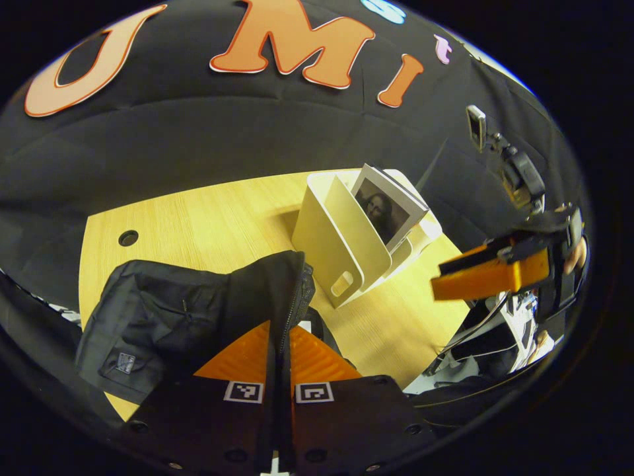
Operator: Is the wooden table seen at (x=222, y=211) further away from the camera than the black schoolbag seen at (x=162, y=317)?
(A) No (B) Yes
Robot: B
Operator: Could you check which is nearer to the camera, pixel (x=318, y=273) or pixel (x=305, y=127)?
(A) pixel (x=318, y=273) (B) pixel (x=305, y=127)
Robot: A
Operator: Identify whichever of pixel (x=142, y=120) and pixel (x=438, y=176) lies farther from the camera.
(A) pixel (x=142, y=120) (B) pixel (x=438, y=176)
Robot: B
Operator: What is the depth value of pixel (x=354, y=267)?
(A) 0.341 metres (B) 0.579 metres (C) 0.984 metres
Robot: A
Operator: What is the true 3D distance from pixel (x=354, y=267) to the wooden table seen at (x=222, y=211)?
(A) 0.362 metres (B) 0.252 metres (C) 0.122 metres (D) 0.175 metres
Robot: A
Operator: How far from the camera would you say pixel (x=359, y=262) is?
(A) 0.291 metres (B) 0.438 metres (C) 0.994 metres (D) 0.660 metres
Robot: B
